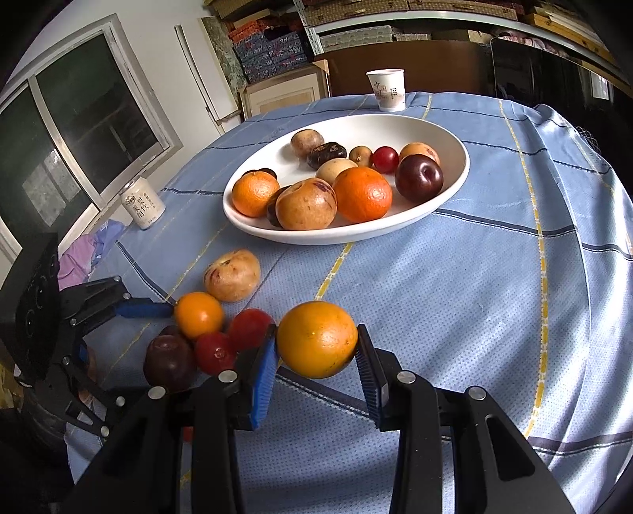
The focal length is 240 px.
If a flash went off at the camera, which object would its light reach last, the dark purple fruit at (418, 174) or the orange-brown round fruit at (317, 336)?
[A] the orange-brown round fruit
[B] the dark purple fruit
[B] the dark purple fruit
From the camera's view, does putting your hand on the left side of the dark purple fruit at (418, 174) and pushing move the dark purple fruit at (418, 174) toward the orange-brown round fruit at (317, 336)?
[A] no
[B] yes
[A] no
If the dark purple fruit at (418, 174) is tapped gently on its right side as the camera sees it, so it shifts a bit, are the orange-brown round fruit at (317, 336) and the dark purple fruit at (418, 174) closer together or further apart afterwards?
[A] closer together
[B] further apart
[A] closer together
